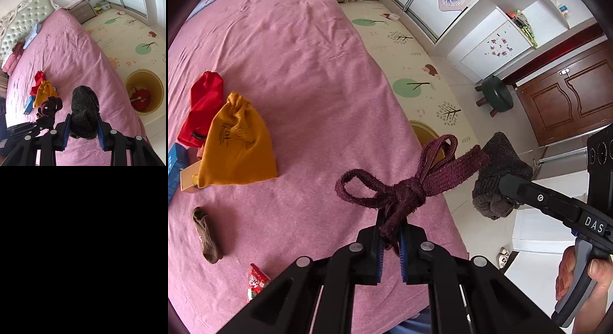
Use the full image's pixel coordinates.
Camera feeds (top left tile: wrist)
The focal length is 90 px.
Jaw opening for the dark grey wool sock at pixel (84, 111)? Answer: That'd be about 35 mm.
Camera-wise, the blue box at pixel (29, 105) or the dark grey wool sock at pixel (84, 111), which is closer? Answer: The dark grey wool sock is closer.
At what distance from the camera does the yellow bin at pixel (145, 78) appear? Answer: The depth is 513 mm.
